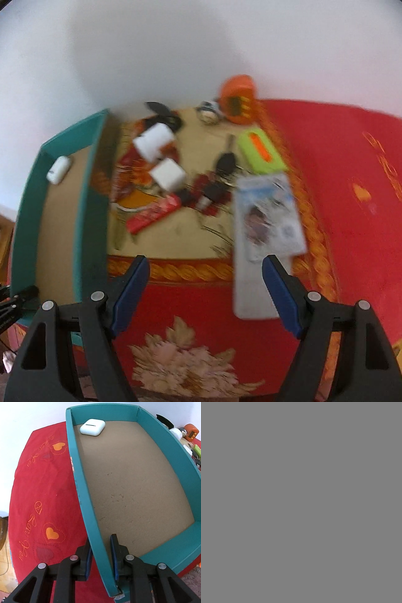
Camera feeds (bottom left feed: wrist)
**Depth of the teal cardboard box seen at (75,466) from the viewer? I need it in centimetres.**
The teal cardboard box seen at (75,466) sits about 10.2 cm away.

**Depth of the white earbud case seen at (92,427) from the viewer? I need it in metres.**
The depth is 0.160 m.

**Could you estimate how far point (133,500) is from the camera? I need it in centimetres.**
Roughly 14.0 cm from the viewpoint.

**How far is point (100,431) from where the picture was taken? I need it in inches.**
Somewhere near 6.6 in.

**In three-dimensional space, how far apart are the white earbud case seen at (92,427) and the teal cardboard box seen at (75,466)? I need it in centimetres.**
It's about 11.9 cm.

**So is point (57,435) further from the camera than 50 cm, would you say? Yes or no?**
no

